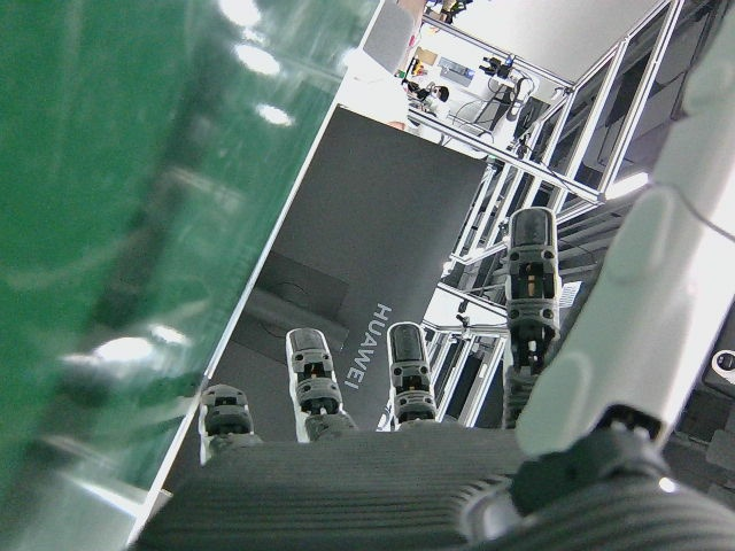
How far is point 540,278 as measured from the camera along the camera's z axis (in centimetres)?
18.5

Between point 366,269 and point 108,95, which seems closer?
point 108,95

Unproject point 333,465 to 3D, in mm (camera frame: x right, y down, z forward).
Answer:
(-6, 29, 83)

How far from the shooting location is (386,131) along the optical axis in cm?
67.8

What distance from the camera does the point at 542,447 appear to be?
0.246 ft

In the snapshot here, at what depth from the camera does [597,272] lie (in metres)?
0.08

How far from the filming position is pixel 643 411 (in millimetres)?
70

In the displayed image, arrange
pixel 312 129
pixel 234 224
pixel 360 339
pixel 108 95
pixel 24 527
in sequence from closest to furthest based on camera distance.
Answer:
1. pixel 108 95
2. pixel 24 527
3. pixel 234 224
4. pixel 312 129
5. pixel 360 339

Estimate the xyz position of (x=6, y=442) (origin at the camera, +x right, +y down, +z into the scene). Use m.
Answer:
(-0.054, 0.024, 0.079)

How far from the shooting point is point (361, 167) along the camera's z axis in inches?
26.53

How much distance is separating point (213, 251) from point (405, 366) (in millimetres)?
116

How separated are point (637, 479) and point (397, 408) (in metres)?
0.17

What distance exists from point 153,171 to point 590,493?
0.08 meters

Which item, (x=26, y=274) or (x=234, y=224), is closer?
(x=26, y=274)

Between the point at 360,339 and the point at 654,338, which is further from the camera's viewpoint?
the point at 360,339

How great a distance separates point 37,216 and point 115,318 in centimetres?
4.0

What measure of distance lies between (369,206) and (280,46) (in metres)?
0.55

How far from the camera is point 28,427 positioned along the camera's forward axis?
3.26 inches

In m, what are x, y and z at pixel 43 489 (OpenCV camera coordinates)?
(-0.062, 0.040, 0.100)

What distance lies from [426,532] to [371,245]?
1.965 feet

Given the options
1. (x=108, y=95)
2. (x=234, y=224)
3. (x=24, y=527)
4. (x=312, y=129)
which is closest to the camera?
(x=108, y=95)

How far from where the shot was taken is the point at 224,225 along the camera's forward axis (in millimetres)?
145

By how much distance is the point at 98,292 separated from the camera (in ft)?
0.28
